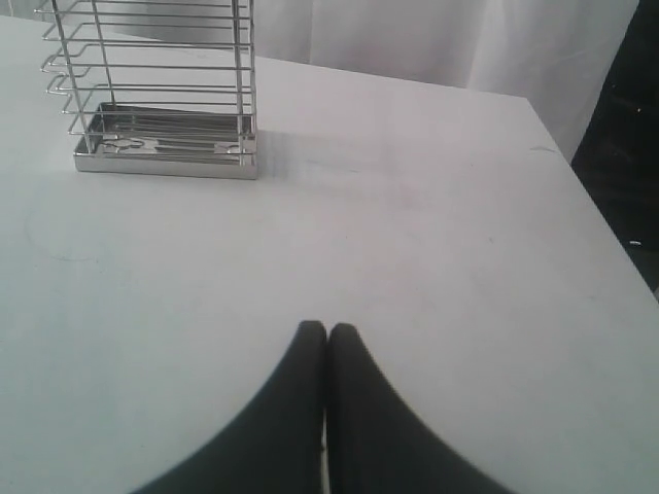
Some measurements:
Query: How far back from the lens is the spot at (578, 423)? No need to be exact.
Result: 28 centimetres
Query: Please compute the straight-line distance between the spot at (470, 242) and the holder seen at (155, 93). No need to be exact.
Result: 39 centimetres
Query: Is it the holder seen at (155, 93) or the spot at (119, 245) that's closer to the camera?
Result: the spot at (119, 245)
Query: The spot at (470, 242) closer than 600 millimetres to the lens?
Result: yes
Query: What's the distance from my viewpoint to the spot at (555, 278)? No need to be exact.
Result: 38 centimetres
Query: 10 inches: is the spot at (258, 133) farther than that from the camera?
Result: yes
